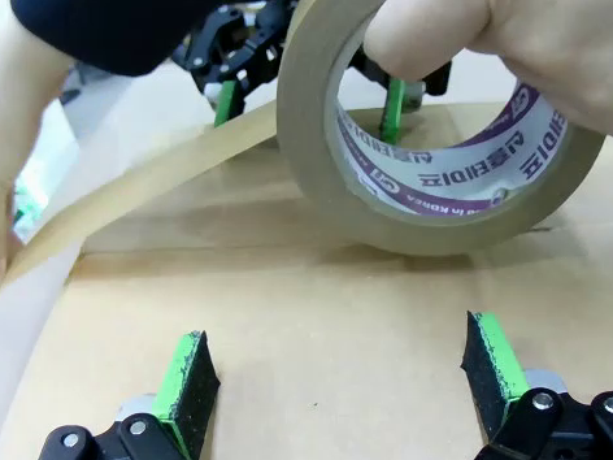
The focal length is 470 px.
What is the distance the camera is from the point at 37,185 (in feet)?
2.011

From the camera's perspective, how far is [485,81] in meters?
0.540

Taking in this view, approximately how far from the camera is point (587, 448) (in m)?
0.088

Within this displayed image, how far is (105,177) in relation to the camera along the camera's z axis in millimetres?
476

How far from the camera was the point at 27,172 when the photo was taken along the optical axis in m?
0.602

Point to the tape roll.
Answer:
(448, 125)

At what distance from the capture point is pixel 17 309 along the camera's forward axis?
35.0 centimetres
